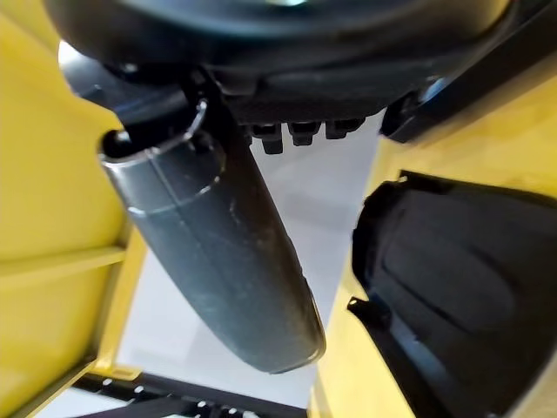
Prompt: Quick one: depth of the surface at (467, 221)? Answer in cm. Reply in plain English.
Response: I'd say 11.9 cm.

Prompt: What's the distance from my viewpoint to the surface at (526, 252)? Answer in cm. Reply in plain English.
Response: Estimated at 12.6 cm.

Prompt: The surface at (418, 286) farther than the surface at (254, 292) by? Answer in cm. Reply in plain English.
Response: 7.3 cm more distance.

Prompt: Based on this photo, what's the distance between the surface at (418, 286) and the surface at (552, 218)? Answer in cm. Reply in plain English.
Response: Roughly 6.6 cm.

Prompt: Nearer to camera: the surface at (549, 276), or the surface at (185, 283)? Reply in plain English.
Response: Should be the surface at (185, 283).

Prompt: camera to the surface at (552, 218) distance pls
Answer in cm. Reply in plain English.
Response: It's roughly 11.8 cm from the lens.

